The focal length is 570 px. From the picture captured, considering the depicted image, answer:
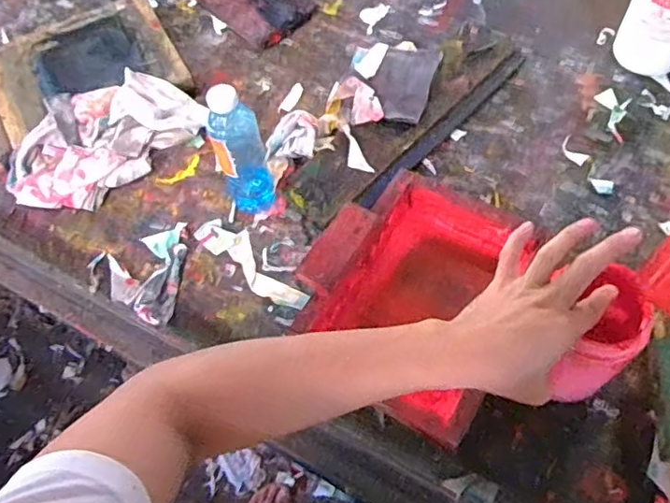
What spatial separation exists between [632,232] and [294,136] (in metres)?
0.450

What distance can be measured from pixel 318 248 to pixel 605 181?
382mm

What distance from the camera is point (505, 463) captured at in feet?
1.928

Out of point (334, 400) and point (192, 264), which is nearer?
point (334, 400)

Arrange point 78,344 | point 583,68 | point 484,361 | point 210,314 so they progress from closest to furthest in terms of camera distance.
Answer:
point 484,361 → point 210,314 → point 583,68 → point 78,344

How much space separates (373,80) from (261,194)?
0.233 m

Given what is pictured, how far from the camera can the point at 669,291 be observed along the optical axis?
433 millimetres

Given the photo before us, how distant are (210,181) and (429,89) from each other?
329 millimetres

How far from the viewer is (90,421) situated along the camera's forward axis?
40.3 centimetres

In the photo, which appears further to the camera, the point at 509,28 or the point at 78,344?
the point at 78,344

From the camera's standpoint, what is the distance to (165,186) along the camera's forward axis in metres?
0.785

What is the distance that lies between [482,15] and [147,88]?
53.1cm

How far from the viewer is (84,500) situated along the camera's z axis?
32.2 centimetres

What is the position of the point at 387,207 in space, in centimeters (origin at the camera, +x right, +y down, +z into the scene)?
(6.3, -5.4, 69.4)

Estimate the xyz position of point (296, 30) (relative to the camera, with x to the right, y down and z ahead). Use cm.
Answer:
(-6.2, -35.6, 92.3)

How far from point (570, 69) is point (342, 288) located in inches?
19.43

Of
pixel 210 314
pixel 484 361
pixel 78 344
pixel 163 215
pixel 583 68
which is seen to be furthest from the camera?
pixel 78 344

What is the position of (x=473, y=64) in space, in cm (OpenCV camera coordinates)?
(20.0, -26.9, 82.7)

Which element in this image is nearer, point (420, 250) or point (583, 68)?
point (420, 250)

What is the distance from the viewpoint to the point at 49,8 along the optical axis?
40.50 inches

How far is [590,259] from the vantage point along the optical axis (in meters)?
0.443

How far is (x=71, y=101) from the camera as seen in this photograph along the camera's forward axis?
0.790m

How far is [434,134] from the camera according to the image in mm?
778
